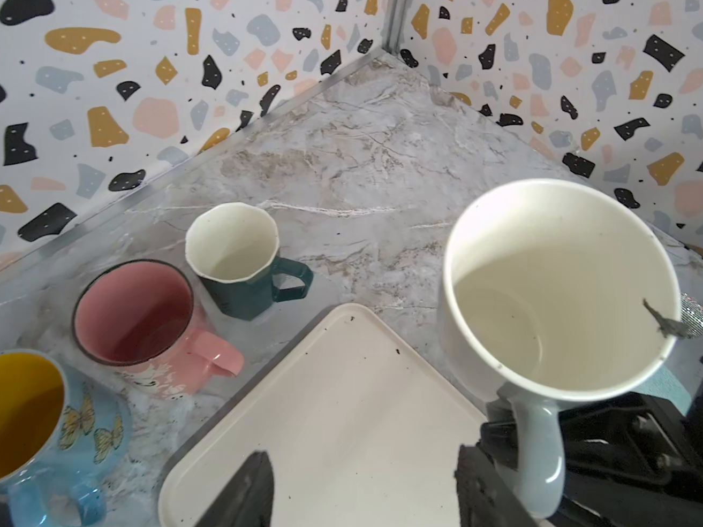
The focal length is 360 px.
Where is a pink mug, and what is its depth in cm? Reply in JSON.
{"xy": [143, 328], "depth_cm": 35.4}
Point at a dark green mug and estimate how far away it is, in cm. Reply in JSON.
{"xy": [232, 248], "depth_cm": 37.7}
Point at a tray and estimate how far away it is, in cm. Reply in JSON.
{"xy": [360, 425], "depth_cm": 37.7}
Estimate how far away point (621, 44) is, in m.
0.54
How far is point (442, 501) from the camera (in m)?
0.35
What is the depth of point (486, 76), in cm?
69.2
